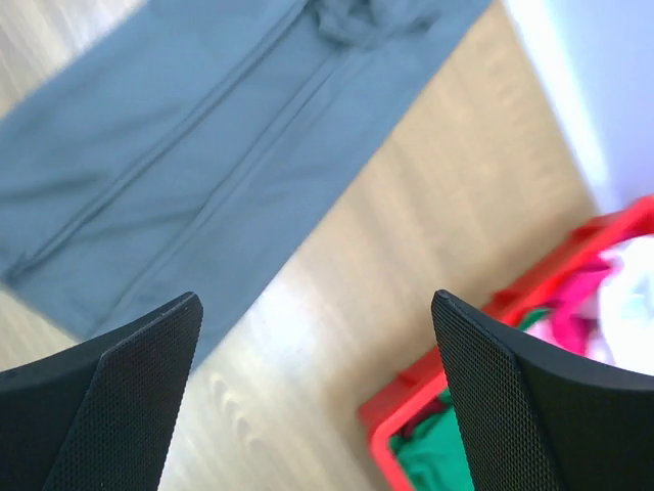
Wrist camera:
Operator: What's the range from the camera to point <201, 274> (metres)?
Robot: Depth: 0.359 m.
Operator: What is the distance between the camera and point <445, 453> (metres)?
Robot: Roughly 0.375 m from the viewpoint.
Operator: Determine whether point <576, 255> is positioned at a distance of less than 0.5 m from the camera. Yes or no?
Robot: Yes.
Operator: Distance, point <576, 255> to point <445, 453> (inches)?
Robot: Around 9.4 in, point to point.
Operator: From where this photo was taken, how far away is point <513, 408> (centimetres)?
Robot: 8.4 cm.
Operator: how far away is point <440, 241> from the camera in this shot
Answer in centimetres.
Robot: Maybe 44.5 cm.
